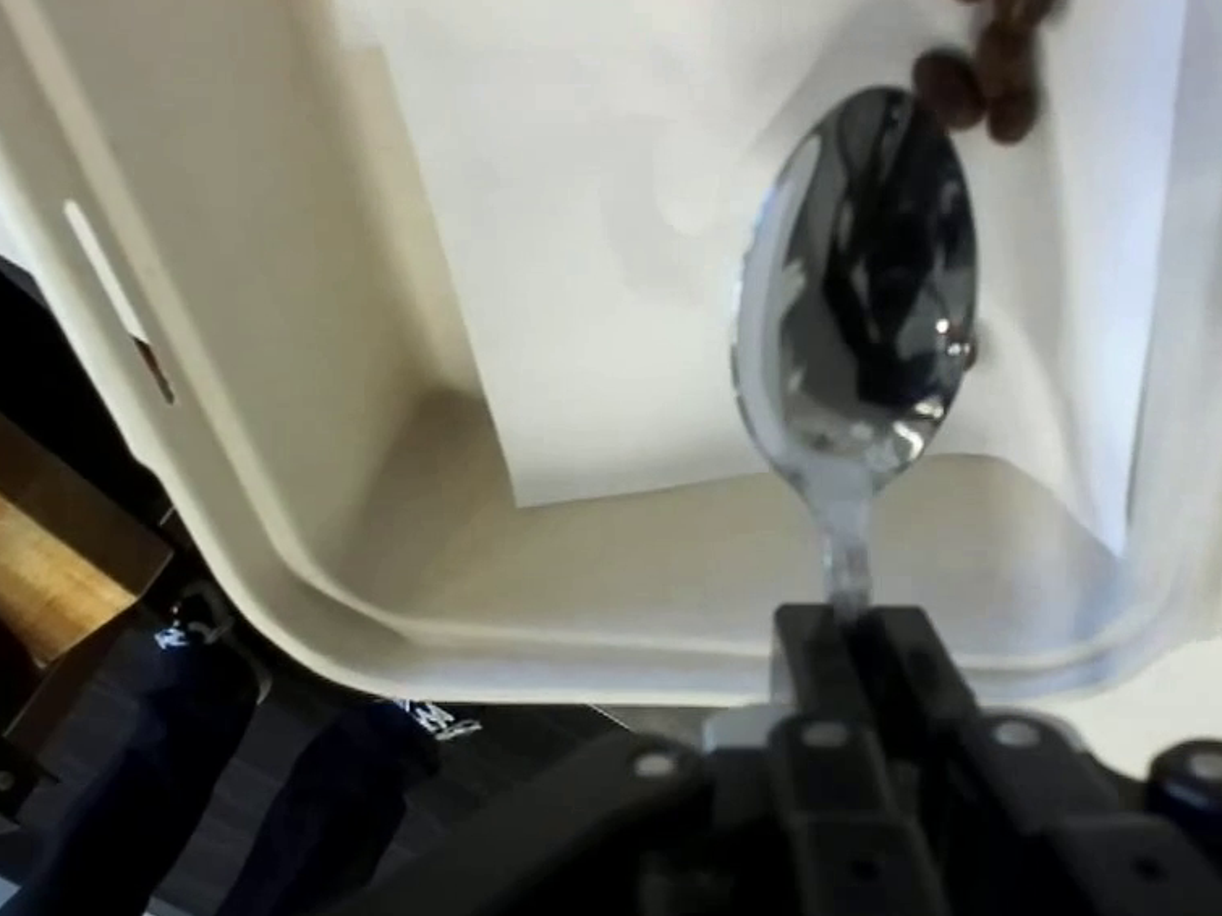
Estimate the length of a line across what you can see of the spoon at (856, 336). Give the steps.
True size ~ 3.3 cm
Endpoints: (735, 326), (974, 346)
Size in pixels = sqrt((974 - 735)**2 + (346 - 326)**2) = 240 px
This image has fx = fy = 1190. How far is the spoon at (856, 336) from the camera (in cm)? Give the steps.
Distance from the camera = focal length * true size / size in pixels = 1190 * 3.3 / 240 = 16.4 cm
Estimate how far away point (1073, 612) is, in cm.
19.3
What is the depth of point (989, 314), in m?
0.189
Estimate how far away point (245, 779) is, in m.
2.190
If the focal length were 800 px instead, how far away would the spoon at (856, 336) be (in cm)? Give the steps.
Distance from the camera = focal length * true size / size in pixels = 800 * 3.3 / 240 = 11.0 cm
